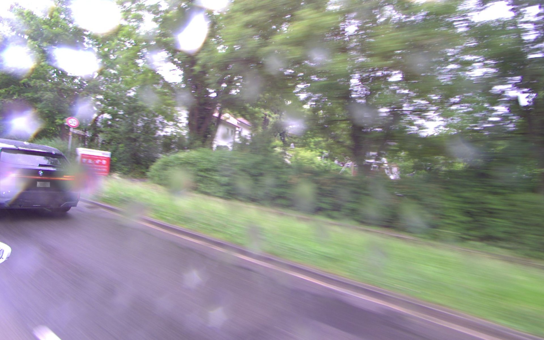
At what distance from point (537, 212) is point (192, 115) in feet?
53.0

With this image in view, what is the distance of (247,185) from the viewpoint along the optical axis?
1039 cm

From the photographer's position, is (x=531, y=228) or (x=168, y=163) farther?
(x=168, y=163)

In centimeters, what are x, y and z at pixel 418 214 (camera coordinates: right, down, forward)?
(412, 101, 791)

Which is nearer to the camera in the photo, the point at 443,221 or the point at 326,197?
the point at 443,221

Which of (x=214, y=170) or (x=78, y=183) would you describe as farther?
(x=214, y=170)

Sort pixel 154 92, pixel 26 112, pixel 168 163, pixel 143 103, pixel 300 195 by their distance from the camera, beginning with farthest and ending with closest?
1. pixel 26 112
2. pixel 143 103
3. pixel 154 92
4. pixel 168 163
5. pixel 300 195

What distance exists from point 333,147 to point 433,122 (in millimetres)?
9432

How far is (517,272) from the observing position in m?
4.58

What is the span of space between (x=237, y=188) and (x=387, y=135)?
5.72m

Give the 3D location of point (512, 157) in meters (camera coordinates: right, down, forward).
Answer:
(6.28, -0.51, 7.32)

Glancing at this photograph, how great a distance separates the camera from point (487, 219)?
24.1 ft

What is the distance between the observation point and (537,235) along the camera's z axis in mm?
6681

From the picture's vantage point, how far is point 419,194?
7.77 m

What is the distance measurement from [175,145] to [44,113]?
27.3 feet

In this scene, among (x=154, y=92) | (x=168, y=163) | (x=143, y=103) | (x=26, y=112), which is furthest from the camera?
(x=26, y=112)

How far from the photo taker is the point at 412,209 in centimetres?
799

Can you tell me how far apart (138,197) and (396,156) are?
878cm

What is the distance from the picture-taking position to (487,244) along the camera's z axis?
742cm

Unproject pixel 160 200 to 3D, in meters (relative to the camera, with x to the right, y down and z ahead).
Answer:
(-3.02, 0.60, 7.49)

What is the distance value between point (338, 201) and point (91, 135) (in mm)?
21813

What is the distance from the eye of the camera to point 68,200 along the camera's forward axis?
5772 millimetres

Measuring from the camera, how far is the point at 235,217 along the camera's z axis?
6.62m
